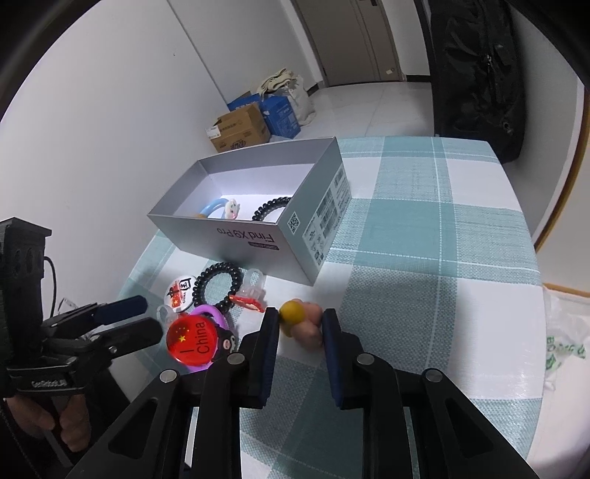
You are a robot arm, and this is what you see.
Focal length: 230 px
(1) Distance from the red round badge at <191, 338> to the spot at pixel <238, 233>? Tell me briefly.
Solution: Close to 84 mm.
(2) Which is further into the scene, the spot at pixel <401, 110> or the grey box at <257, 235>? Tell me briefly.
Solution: It would be the spot at pixel <401, 110>.
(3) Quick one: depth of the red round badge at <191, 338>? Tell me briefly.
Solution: I'd estimate 142 mm.
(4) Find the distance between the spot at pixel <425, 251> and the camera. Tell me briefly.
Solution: The depth is 144 mm.
